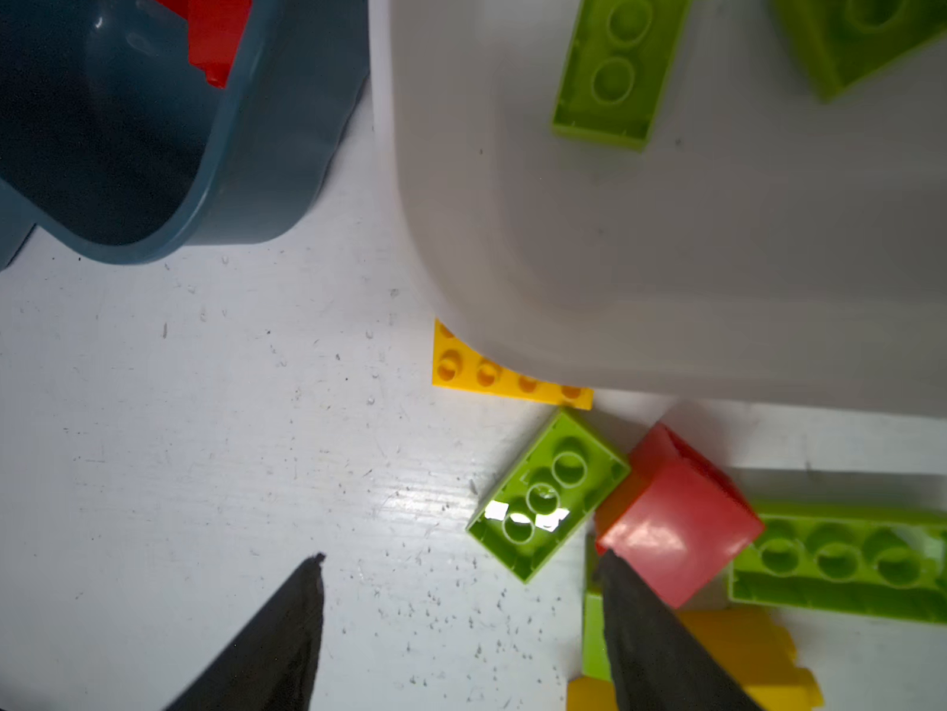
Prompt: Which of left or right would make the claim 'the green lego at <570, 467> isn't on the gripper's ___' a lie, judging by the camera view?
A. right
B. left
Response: A

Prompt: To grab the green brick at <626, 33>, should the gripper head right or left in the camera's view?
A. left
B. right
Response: B

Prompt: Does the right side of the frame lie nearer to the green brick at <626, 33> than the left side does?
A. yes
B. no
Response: A

